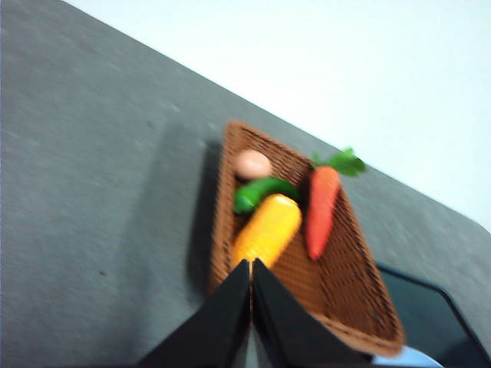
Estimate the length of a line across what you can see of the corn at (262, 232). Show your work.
Physical size ~ 4.5 cm
Edges: (248, 222), (285, 248)
Size in pixels = sqrt((285 - 248)**2 + (248 - 222)**2) = 45 px
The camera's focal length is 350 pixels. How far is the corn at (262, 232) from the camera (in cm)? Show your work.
Depth = focal length * physical size / size in pixels = 350 * 4.5 / 45 = 35.0 cm
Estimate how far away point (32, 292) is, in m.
0.237
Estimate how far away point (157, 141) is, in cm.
45.5
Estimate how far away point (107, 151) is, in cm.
38.4
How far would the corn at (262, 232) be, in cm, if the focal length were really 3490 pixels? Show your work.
Depth = focal length * physical size / size in pixels = 3490 * 4.5 / 45 = 349.0 cm
